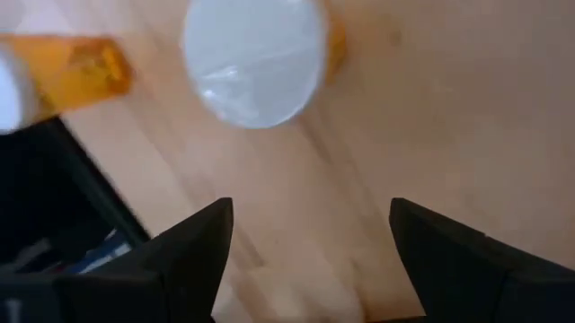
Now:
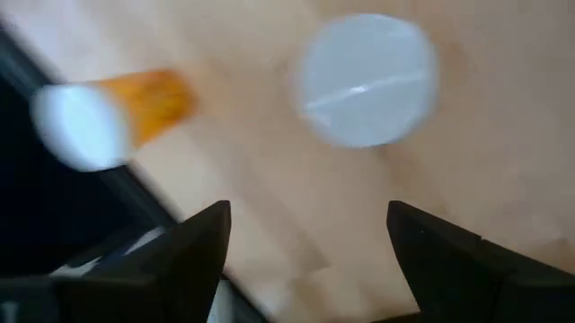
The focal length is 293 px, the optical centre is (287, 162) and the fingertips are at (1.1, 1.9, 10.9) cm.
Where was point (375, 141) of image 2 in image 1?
[274, 121]
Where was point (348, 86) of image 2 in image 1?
[235, 57]
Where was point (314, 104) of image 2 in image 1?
[205, 78]
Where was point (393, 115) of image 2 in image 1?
[284, 93]
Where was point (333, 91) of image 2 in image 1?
[221, 63]
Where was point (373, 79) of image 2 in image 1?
[261, 48]
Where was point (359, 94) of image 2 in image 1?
[248, 67]
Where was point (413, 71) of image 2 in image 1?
[302, 41]
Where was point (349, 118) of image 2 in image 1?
[240, 95]
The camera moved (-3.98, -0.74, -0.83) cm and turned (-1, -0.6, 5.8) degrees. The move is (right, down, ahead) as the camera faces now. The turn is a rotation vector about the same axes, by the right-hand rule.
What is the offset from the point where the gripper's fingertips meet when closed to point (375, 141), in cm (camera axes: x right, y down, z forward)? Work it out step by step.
Match in image 1: (274, 121)
Lens distortion: small
Without the rotation = (274, 121) rotated by (1, 0.6, -5.8) degrees = (273, 117)
Disparity in x = 273 - 375 = -102 px
Pixels from centre = 273 - 287 = -14 px
Depth = (focal length · move right - pixels from centre · move ahead) / disparity = (293 · (-3.98) - (-14) · (-0.83)) / (-102) = (-1166.14 - 11.62) / (-102) = -1177.76 / (-102) = 11.5 cm
Right of the camera = (x - centre x) · depth / focal length = (375 - 287) · 11.5 / 293 = 3.5 cm
Down from the camera = (y - centre y) · depth / focal length = (141 - 162) · 11.5 / 293 = -0.8 cm
From the fingertips = (right, down, depth) - fingertips = (3.5, -0.8, 11.5) - (1.1, 1.9, 10.9) = (2.4, -2.7, 0.6) cm
Would closing now pinch that exact spot? no
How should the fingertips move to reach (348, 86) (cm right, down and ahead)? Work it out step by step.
Match in image 1: (235, 57)
Lens distortion: small
Without the rotation = (235, 57) rotated by (1, 0.6, -5.8) degrees = (227, 57)
Disparity in x = 227 - 348 = -121 px
Pixels from centre = 227 - 287 = -60 px
Depth = (focal length · move right - pixels from centre · move ahead) / disparity = (293 · (-3.98) - (-60) · (-0.83)) / (-121) = (-1166.14 - 49.8) / (-121) = -1215.94 / (-121) = 10.0 cm
Right of the camera = (x - centre x) · depth / focal length = (348 - 287) · 10.0 / 293 = 2.1 cm
Down from the camera = (y - centre y) · depth / focal length = (86 - 162) · 10.0 / 293 = -2.6 cm
From the fingertips = (right, down, depth) - fingertips = (2.1, -2.6, 10.0) - (1.1, 1.9, 10.9) = (1.0, -4.5, -0.9) cm
Would closing now pinch that exact spot? no
